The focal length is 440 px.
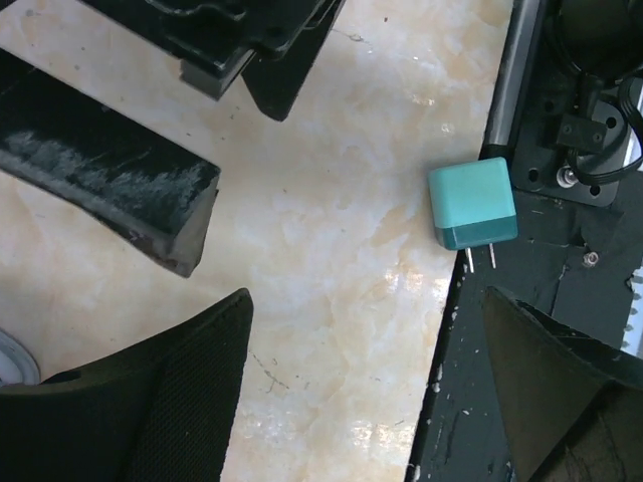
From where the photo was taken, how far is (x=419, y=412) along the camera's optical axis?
0.864 feet

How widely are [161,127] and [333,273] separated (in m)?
0.122

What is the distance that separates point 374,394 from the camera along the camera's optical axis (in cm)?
26.1

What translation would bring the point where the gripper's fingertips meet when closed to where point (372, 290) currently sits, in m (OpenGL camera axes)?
(0.013, -0.010, -0.106)

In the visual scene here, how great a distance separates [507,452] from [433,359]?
7.9 cm

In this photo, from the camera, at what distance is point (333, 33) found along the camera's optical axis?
0.239 meters

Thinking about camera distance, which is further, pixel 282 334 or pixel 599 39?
pixel 282 334

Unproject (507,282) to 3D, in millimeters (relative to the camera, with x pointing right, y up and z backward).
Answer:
(113, -25, -253)

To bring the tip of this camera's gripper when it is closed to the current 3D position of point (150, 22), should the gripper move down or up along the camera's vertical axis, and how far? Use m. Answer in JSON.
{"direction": "up", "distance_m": 0.061}

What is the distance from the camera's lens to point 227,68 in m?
0.091

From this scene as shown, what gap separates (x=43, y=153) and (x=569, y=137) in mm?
240

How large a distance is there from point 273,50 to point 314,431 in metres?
0.228

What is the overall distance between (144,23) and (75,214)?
0.187 m

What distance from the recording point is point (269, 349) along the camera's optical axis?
256mm

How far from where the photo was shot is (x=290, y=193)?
24.7 cm

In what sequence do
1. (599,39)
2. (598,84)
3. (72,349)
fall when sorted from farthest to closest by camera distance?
1. (72,349)
2. (598,84)
3. (599,39)

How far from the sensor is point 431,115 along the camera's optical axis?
245 millimetres

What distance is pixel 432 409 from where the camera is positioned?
262mm

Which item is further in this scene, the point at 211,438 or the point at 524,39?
the point at 524,39

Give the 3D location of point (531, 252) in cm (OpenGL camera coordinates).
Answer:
(12.7, -0.7, -25.0)

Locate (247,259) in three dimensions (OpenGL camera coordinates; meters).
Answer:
(-0.041, -0.011, -0.250)

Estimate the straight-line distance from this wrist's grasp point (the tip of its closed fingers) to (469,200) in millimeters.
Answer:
106

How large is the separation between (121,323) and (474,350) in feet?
0.673

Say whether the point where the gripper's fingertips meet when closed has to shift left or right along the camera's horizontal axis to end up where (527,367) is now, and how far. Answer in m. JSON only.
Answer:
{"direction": "right", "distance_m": 0.035}

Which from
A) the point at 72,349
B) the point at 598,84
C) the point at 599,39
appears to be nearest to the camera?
the point at 599,39

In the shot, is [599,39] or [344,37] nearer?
[599,39]

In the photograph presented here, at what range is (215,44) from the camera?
8.9cm
